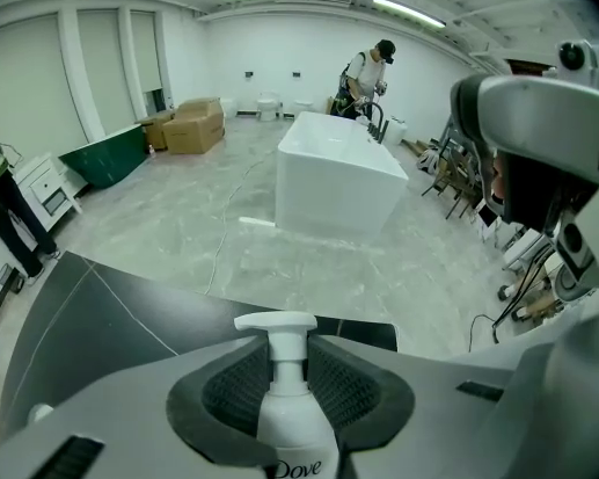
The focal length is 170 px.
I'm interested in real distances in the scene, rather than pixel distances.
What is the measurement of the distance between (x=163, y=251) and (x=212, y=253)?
1.326 feet

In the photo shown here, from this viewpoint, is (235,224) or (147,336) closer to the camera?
(147,336)

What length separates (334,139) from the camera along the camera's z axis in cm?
188.6

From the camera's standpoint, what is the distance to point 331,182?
41.37 inches

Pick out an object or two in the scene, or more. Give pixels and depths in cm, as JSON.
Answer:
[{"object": "white bathtub", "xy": [340, 189], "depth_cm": 107.8}]

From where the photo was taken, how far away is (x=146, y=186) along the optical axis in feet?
5.343

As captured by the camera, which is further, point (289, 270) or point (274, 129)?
point (274, 129)

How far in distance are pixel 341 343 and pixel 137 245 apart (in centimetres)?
166.6

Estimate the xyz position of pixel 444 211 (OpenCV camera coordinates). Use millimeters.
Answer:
(1970, -405, 2040)

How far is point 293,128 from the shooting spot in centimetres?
136.3

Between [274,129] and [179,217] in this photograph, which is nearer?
[179,217]

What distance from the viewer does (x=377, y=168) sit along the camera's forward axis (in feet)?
3.166

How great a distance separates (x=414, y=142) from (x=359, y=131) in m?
4.252

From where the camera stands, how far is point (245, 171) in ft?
6.500

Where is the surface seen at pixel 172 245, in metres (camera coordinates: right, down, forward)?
(-0.963, 0.031, 1.135)

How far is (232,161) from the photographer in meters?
2.127

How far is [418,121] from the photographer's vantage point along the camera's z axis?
4000 mm

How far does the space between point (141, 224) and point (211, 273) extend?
0.943m
